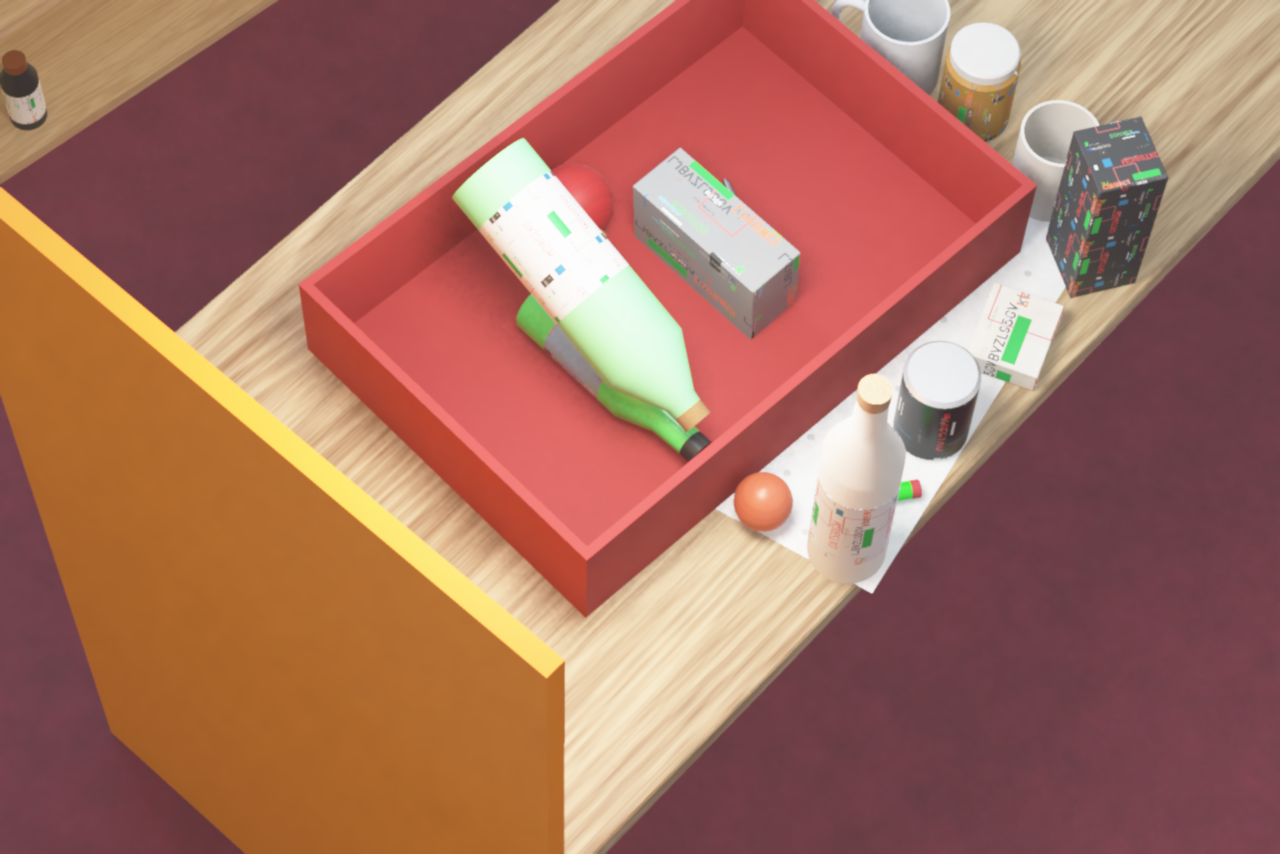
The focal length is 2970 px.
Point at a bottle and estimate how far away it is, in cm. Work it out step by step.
Location: (581, 281)
Opposite edges: (485, 164), (697, 421)
Apparent span = sqrt((697 - 485)**2 + (421 - 164)**2) = 333 px
Real span ~ 31.1 cm
Depth = focal length * real span / apparent span = 2970 * 31.1 / 333 = 277.4 cm
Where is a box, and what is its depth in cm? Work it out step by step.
Location: (1106, 206)
Opposite edges: (1057, 194), (1154, 219)
Apparent span = sqrt((1154 - 1057)**2 + (219 - 194)**2) = 100 px
Real span ~ 10.2 cm
Depth = focal length * real span / apparent span = 2970 * 10.2 / 100 = 302.9 cm
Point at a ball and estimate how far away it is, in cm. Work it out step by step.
Location: (763, 501)
Opposite edges: (742, 481), (784, 522)
Apparent span = sqrt((784 - 742)**2 + (522 - 481)**2) = 59 px
Real span ~ 5.5 cm
Depth = focal length * real span / apparent span = 2970 * 5.5 / 59 = 276.9 cm
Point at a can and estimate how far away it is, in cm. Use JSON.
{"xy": [937, 400], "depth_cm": 278.0}
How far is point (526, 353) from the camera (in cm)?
291.9
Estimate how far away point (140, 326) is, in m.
2.336
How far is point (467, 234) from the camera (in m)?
2.981
